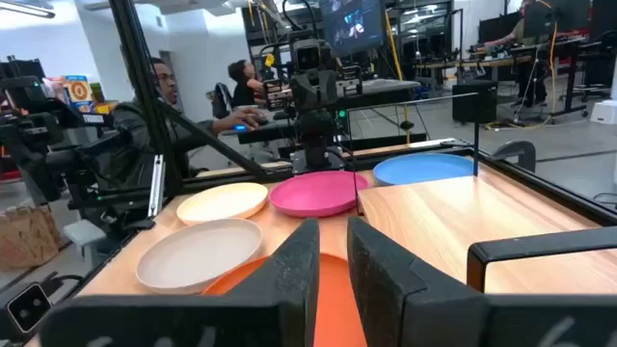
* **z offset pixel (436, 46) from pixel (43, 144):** 385.0 centimeters
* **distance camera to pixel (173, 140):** 76.1 centimeters
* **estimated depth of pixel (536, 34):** 347.6 centimeters
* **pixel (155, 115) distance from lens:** 71.0 centimeters
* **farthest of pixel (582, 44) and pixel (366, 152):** pixel (582, 44)
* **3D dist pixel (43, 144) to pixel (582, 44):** 462.7 centimeters
